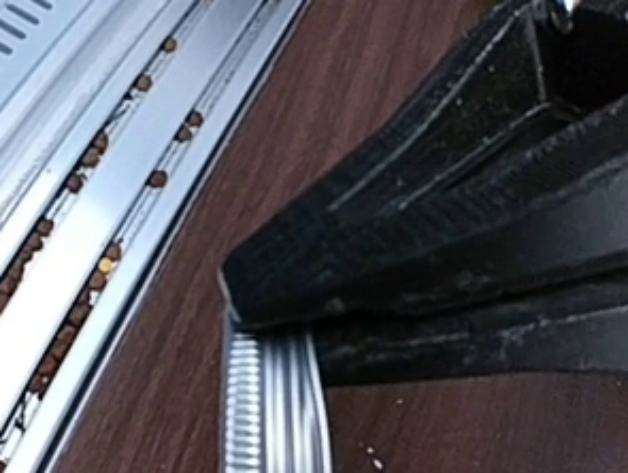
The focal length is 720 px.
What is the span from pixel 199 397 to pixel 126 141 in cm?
11.6

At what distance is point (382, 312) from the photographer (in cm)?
8.4

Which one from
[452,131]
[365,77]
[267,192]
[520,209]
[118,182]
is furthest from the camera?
[365,77]

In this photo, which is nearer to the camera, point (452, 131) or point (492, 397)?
point (452, 131)

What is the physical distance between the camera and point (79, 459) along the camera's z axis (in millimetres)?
249

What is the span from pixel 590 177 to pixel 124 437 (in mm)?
230

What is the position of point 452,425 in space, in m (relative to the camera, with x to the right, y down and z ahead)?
(0.067, 0.090, 0.336)

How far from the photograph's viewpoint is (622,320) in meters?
0.078

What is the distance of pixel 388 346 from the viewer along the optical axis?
8.4cm

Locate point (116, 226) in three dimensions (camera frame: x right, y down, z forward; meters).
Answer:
(-0.082, -0.004, 0.292)

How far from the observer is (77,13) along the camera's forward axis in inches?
12.56

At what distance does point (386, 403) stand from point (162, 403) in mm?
105

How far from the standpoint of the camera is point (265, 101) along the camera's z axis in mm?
356

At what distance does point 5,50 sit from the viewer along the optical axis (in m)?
0.294

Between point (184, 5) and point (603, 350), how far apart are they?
0.319 metres

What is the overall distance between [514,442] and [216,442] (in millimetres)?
160

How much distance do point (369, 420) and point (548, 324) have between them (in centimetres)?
24.6

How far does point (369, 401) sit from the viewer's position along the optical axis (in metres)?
0.318

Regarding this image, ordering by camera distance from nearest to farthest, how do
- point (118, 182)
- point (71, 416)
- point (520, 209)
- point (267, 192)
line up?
1. point (520, 209)
2. point (71, 416)
3. point (118, 182)
4. point (267, 192)

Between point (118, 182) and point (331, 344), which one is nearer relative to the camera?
point (331, 344)

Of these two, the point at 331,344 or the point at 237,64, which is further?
the point at 237,64

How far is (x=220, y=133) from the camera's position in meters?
0.336

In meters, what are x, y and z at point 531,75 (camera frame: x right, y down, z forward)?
(0.033, -0.024, 0.104)
